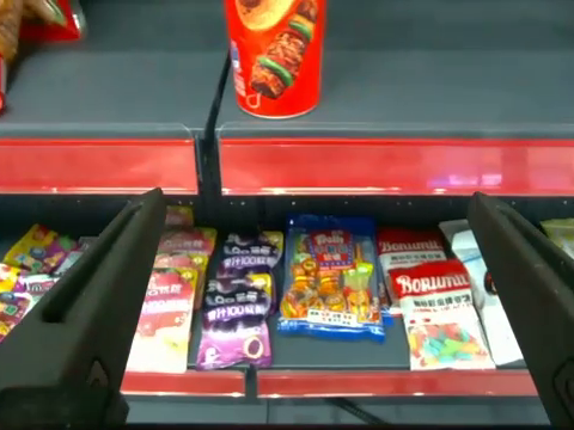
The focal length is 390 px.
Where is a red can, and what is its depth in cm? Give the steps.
Location: (272, 54)
Edge pixels: (232, 59), (321, 59)
Span in the image = 321 - 232 = 89 px
True span ~ 6.1 cm
Depth = focal length * true span / span in the image = 390 * 6.1 / 89 = 26.7 cm
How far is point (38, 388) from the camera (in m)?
0.06
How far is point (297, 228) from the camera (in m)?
0.71
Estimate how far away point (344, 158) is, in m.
0.28
